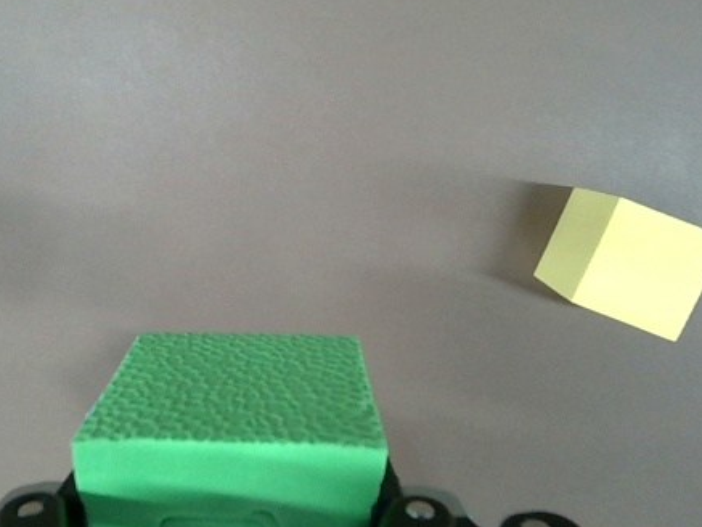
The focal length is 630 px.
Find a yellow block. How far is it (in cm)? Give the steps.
Position in the image: (622, 259)
Opposite edges: (608, 316), (649, 210)
Apparent size = √((649 − 608)² + (316 − 210)²) = 114 px
Actual size ≈ 5.9 cm
Depth = focal length × actual size / apparent size = 630 × 5.9 / 114 = 32.6 cm
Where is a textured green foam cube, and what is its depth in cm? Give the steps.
Position in the image: (230, 452)
Opposite edges: (76, 475), (383, 475)
Apparent size = 383 − 76 = 307 px
Actual size ≈ 5.9 cm
Depth = focal length × actual size / apparent size = 630 × 5.9 / 307 = 12.1 cm
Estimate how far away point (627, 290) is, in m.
0.326
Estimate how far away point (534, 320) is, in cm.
39.6
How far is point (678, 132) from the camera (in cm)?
37.1
